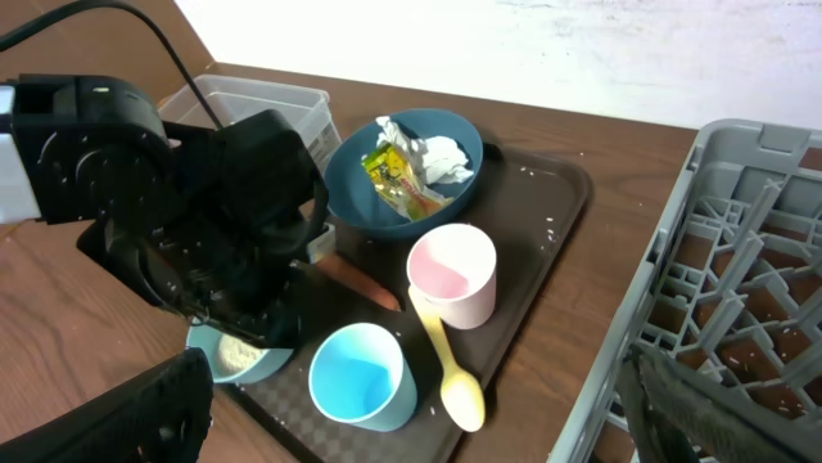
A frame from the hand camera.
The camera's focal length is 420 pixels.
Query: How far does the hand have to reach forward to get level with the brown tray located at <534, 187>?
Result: 15.4 in
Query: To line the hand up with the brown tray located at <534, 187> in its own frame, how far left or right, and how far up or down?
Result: right 5.8 in and down 3.4 in
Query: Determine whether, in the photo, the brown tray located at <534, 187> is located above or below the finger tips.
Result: above
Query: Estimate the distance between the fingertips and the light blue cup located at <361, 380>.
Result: 11.5 in
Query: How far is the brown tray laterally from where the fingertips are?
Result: right 5.8 in
